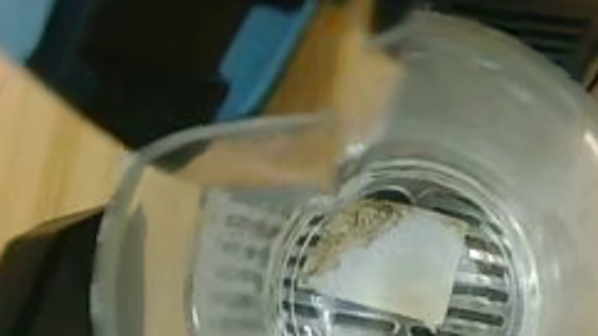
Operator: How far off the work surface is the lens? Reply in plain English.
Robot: The lens's height over the work surface is 19.7 centimetres.
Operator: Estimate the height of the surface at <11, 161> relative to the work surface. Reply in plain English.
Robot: Relative to the work surface, the height of the surface at <11, 161> is 0.0 centimetres.
